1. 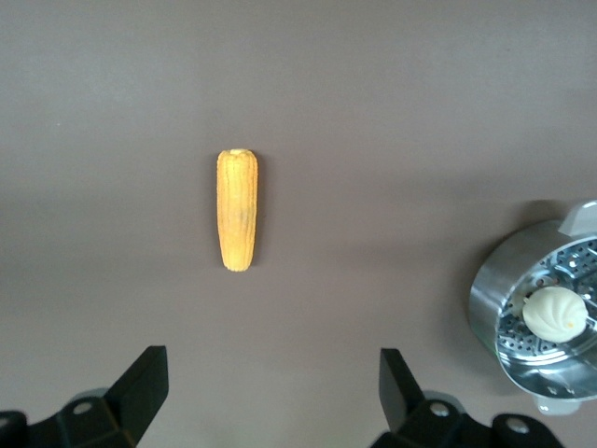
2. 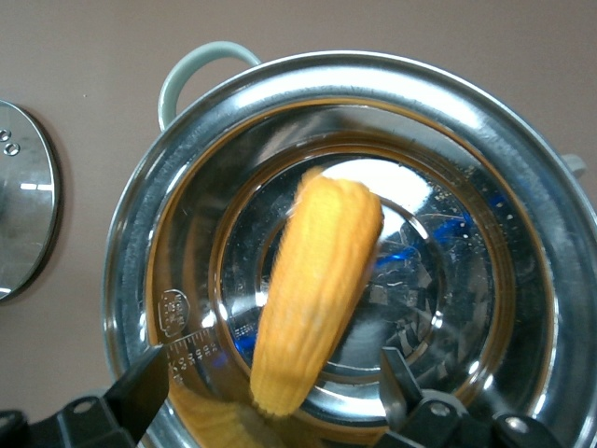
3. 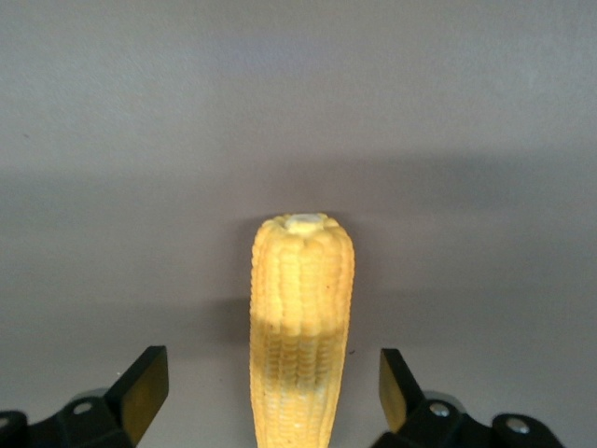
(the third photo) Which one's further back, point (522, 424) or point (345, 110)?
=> point (345, 110)
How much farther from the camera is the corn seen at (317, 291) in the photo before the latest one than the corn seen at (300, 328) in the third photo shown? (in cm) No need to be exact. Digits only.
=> 3
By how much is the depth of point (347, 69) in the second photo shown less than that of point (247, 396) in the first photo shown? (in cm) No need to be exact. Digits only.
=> 41
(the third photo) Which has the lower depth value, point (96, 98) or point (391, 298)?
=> point (96, 98)
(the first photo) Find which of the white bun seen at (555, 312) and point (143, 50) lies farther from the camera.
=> white bun seen at (555, 312)
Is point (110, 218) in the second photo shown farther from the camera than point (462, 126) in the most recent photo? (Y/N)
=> Y
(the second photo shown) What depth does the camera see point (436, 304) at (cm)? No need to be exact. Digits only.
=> 24
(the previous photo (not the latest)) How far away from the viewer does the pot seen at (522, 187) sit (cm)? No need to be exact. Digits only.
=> 15
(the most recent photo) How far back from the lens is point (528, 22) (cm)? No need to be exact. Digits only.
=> 17
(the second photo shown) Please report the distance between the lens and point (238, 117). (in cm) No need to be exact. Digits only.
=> 19
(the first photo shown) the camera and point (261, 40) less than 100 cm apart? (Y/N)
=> Y
